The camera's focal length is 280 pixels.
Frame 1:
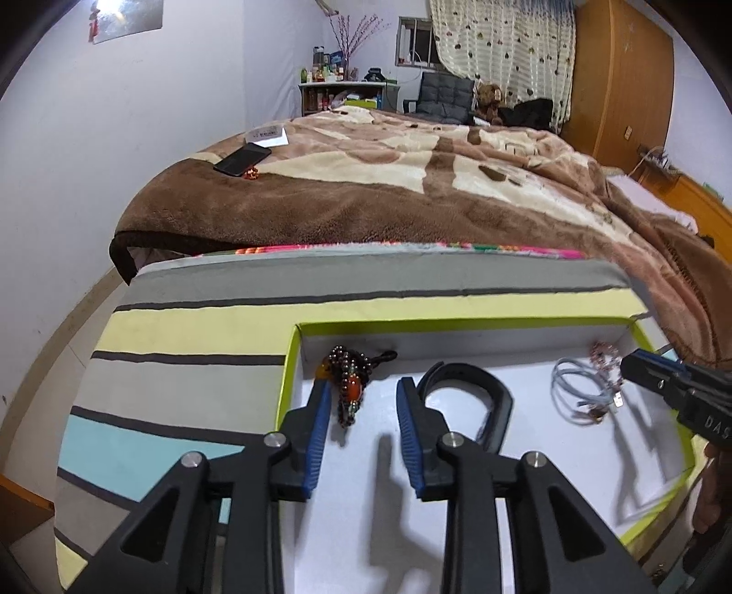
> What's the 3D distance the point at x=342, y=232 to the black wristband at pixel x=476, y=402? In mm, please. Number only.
317
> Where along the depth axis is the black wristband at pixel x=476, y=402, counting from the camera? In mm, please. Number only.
149
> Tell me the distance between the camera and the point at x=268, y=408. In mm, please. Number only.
144
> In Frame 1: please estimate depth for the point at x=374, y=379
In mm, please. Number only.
159
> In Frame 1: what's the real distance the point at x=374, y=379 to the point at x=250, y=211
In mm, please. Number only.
393
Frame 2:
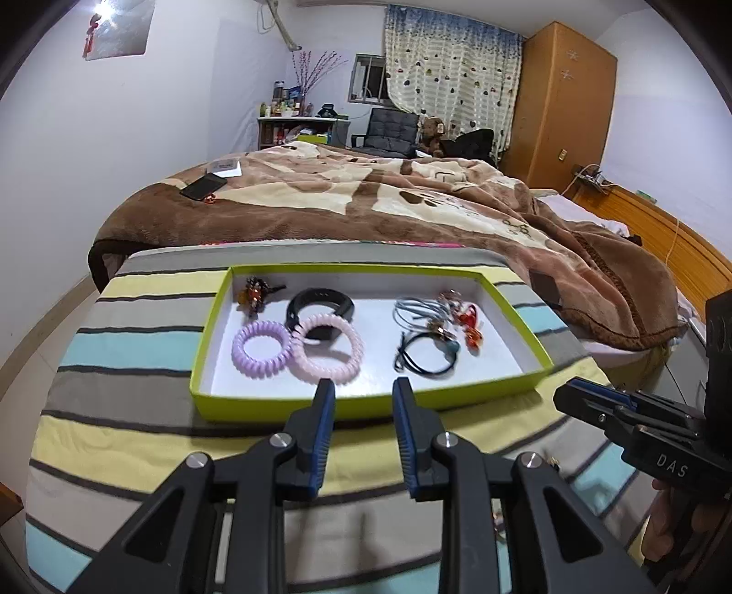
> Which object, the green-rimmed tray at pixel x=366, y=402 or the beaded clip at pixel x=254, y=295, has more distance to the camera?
beaded clip
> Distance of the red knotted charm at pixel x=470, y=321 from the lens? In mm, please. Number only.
267
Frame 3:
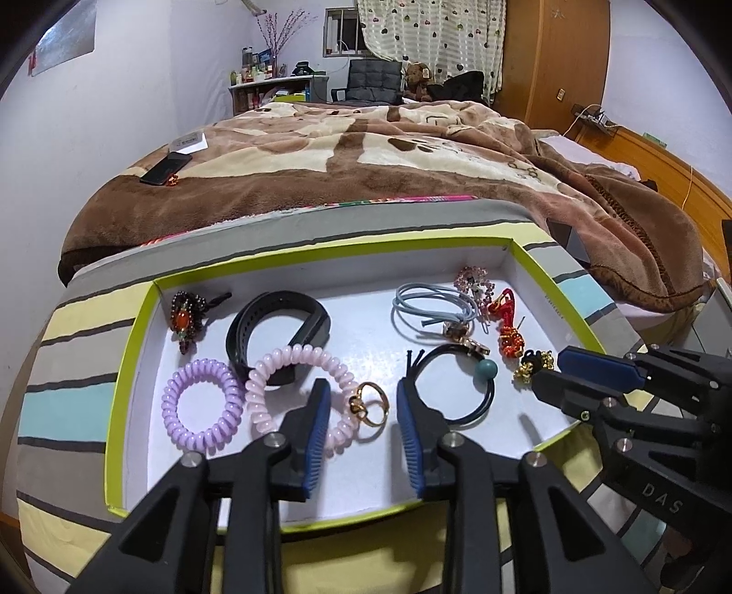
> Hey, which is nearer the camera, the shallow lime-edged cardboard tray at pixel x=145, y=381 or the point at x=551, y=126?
shallow lime-edged cardboard tray at pixel x=145, y=381
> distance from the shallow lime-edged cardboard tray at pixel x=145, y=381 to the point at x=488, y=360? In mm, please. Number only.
201
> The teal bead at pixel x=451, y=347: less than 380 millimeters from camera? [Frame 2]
yes
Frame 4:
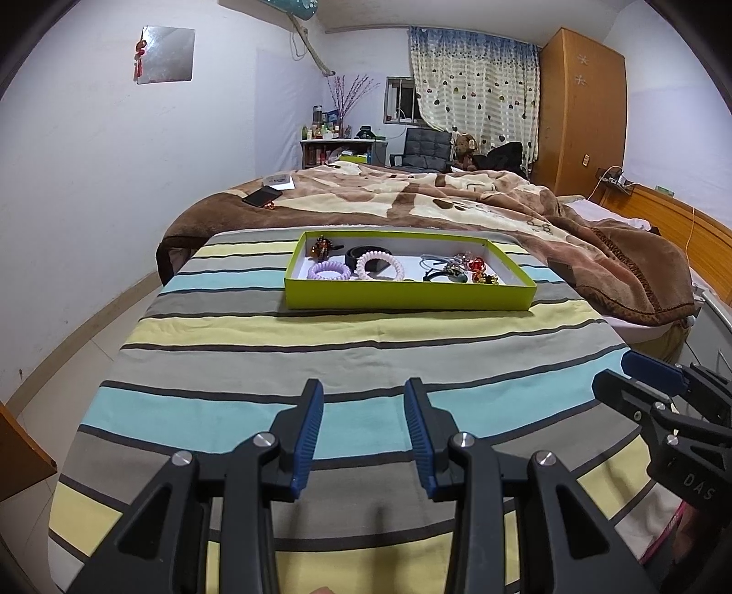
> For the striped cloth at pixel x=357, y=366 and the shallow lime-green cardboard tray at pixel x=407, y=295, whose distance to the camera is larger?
shallow lime-green cardboard tray
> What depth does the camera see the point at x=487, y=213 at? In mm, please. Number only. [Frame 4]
897
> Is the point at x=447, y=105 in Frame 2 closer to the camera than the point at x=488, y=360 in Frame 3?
no
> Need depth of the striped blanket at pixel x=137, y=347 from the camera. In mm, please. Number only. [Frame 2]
190
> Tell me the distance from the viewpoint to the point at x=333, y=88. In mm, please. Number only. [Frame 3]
1857
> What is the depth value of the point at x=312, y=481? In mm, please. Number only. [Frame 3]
73
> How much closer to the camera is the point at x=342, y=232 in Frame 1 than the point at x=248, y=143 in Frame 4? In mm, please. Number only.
1281
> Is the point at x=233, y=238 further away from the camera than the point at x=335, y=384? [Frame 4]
yes
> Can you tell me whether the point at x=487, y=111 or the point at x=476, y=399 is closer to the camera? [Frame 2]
point at x=476, y=399
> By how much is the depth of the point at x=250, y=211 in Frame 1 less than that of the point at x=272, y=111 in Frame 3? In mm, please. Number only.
582
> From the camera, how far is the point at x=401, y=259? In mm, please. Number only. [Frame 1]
236
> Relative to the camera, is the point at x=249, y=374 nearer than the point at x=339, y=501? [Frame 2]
no
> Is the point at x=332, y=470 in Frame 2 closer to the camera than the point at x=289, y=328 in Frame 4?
yes
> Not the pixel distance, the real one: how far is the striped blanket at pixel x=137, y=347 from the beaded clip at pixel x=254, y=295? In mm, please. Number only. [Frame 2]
123
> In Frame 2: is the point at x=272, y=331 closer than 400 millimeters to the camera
yes
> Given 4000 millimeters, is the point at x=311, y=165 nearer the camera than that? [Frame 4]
yes
